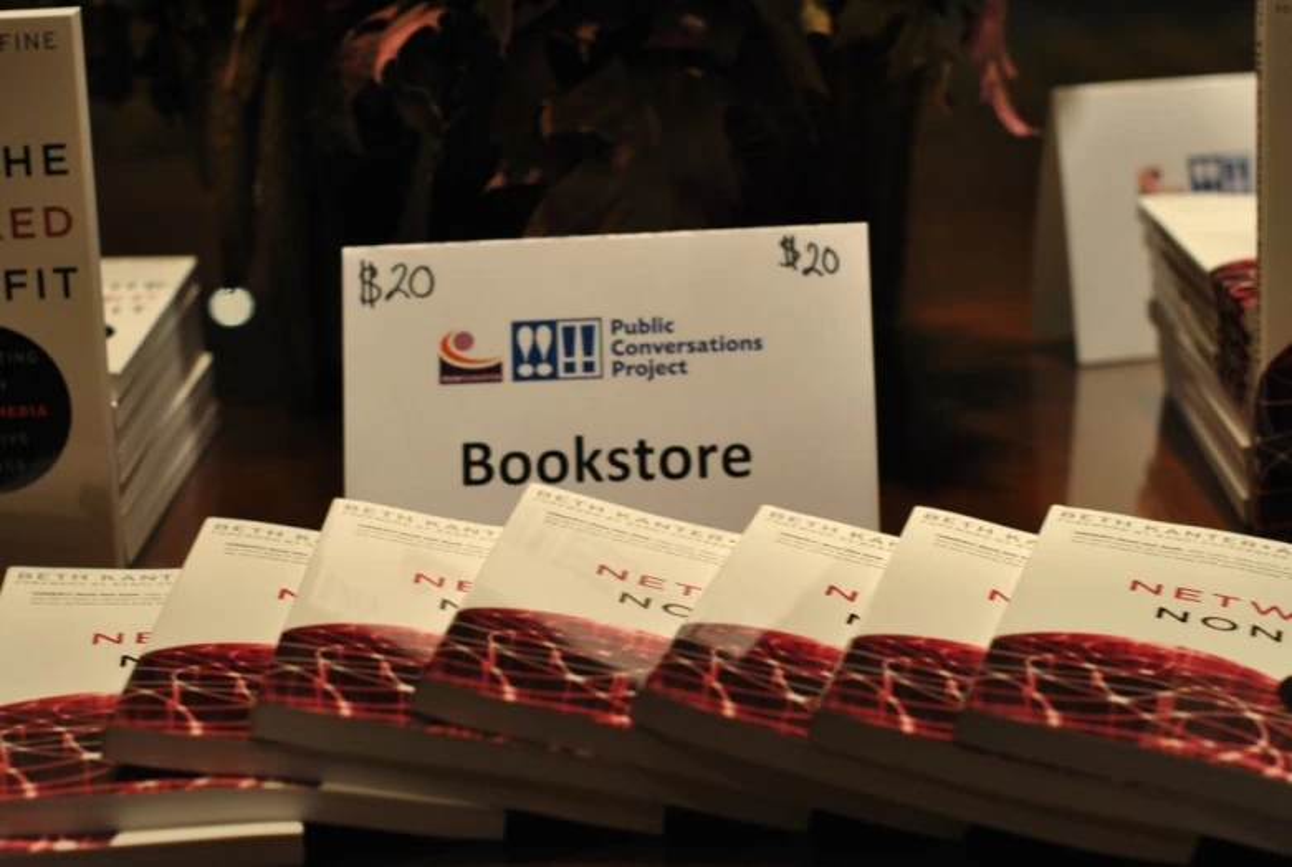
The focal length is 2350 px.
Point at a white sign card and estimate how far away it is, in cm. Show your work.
Location: (616, 374)
Edges: (348, 374), (869, 374)
Span in pixels = 869 - 348 = 521 px
Actual span ≈ 22.1 cm
Distance from the camera = focal length × actual span / span in pixels = 2350 × 22.1 / 521 = 99.7 cm
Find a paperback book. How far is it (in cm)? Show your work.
Location: (935, 680)
Edges: (882, 584), (1127, 856)
Span in pixels = √((1127 - 882)² + (856 - 584)²) = 366 px
Actual span ≈ 12.6 cm
Distance from the camera = focal length × actual span / span in pixels = 2350 × 12.6 / 366 = 80.9 cm
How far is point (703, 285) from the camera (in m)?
1.002
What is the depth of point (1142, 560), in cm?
86.9
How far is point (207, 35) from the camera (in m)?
1.158
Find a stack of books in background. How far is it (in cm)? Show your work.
Location: (1206, 323)
Edges: (1190, 194), (1243, 518)
Span in pixels = √((1243 - 1190)² + (518 - 194)²) = 328 px
Actual span ≈ 16.0 cm
Distance from the camera = focal length × actual span / span in pixels = 2350 × 16.0 / 328 = 114.6 cm
